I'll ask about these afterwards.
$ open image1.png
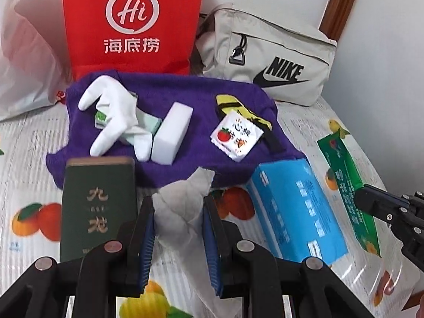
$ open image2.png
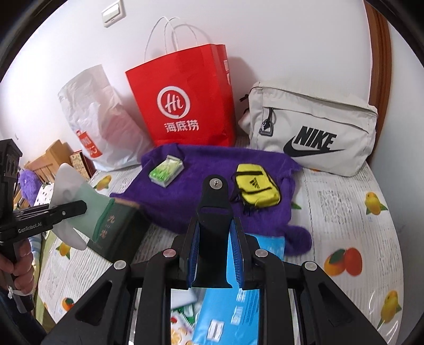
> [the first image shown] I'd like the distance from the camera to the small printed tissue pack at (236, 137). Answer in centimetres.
approximately 34.5 cm
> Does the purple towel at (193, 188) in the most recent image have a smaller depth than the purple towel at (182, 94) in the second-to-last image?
yes
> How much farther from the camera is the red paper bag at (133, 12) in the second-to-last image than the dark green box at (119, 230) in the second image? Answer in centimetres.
8.7 cm
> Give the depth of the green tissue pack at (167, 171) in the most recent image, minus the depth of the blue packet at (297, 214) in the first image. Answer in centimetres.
12.7 cm
